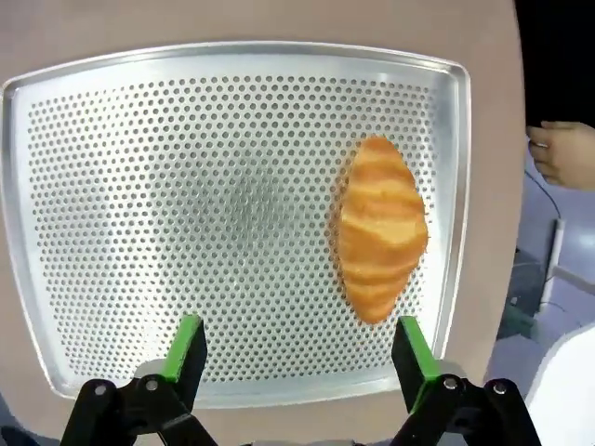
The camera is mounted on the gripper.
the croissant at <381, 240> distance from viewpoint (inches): 8.8
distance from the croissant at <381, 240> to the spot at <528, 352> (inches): 72.6
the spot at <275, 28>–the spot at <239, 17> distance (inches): 1.2
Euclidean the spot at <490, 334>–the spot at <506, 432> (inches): 12.3
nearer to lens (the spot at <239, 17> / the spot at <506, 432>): spot at <506, 432>
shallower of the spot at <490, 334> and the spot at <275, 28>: spot at <275, 28>
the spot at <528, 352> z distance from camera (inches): 57.2
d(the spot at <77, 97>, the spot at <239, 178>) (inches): 6.0
